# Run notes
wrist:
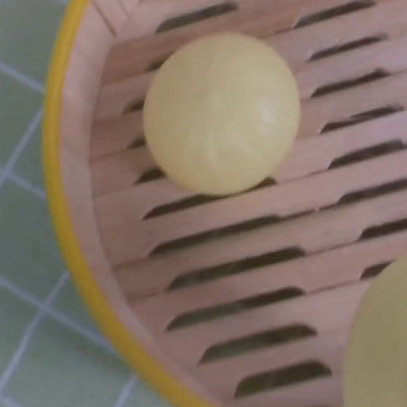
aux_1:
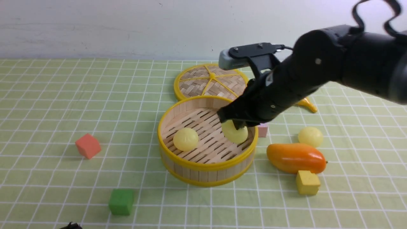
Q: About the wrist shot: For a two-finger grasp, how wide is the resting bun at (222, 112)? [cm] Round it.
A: 6 cm.
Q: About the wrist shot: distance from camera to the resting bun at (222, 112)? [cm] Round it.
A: 22 cm.
